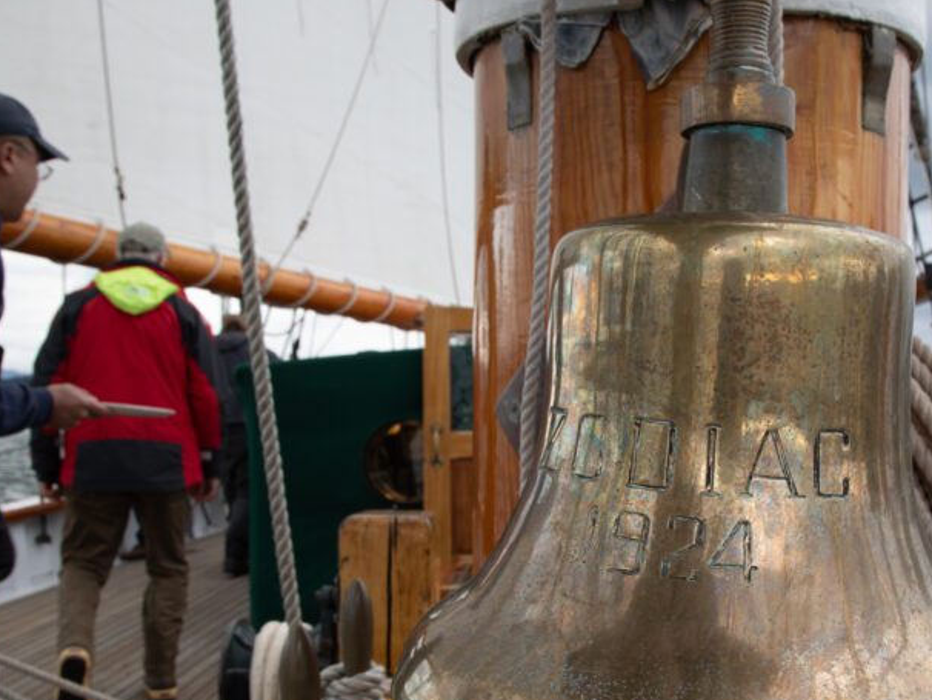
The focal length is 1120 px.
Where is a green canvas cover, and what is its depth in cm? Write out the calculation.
Pixel: (322, 459)
Endpoints: (256, 626), (363, 353)
Apparent size = √((363 − 256)² + (626 − 353)²) = 293 px
True size ≈ 101.8 cm
Distance from the camera = focal length × true size ÷ apparent size = 1120 × 101.8 ÷ 293 = 389.1 cm
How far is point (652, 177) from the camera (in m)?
1.472
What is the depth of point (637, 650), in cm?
84.6
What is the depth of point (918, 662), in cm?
86.4
